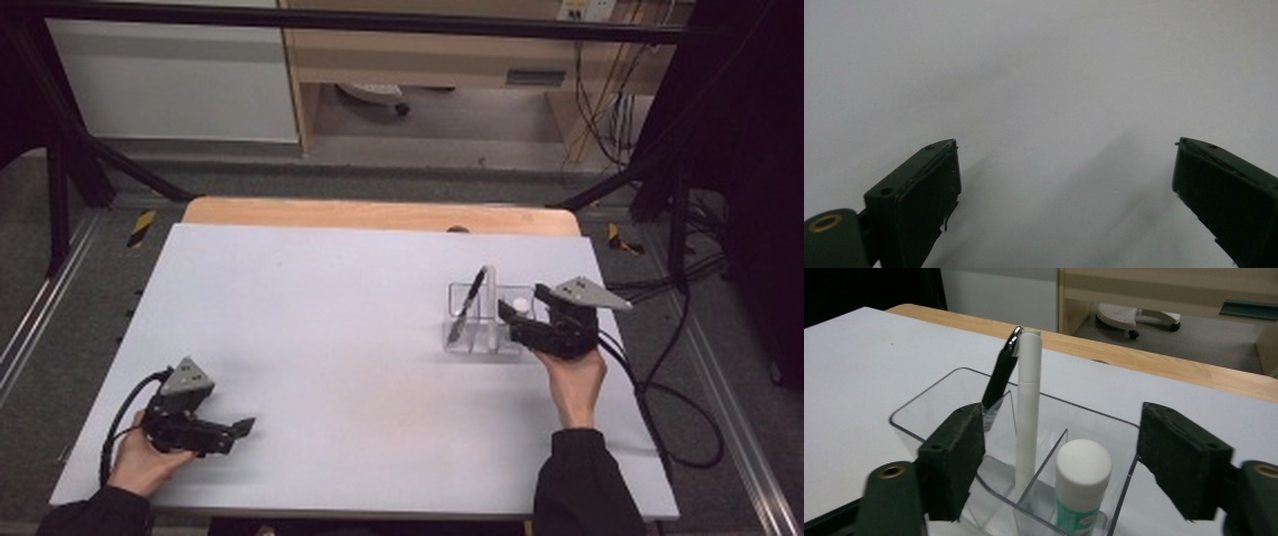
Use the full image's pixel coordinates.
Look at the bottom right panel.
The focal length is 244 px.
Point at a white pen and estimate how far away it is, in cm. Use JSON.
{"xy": [1029, 402], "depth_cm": 11.8}
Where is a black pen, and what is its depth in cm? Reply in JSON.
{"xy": [1000, 380], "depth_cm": 14.6}
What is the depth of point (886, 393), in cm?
31.7
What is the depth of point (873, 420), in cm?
28.0
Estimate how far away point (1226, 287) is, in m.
1.02
